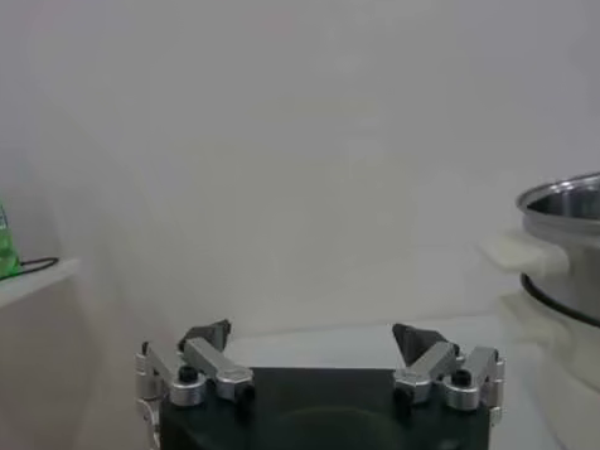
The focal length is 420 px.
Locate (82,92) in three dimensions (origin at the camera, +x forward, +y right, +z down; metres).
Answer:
(0.715, -0.379, -0.230)

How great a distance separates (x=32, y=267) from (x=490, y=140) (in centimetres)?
70.1

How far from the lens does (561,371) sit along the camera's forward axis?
1.103 ft

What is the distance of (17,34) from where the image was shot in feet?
2.353

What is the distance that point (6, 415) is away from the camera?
94.1 cm

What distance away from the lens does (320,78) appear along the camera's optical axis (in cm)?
63.1

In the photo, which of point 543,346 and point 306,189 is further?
point 306,189

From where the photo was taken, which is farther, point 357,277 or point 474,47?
point 357,277

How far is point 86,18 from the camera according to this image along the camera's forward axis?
68.5cm

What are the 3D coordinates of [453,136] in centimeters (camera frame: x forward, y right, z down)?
(61.1, 22.5, -13.0)

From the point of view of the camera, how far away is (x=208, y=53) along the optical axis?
65.7cm

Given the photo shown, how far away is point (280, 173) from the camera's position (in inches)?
26.60

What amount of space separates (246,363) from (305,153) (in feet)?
1.123

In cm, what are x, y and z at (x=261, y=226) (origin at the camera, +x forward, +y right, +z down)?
(70.3, -6.5, 0.2)

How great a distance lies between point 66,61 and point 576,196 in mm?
785

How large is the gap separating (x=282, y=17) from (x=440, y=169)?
0.330 meters

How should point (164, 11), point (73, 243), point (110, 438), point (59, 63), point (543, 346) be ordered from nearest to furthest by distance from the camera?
point (543, 346) → point (164, 11) → point (59, 63) → point (73, 243) → point (110, 438)

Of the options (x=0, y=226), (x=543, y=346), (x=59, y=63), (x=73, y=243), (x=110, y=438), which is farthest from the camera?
(x=110, y=438)

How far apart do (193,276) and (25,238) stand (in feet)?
1.182

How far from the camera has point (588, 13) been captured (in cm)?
54.2

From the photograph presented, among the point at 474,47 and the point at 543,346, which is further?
the point at 474,47

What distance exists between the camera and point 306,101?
643 millimetres

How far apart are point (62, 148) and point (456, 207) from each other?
691mm
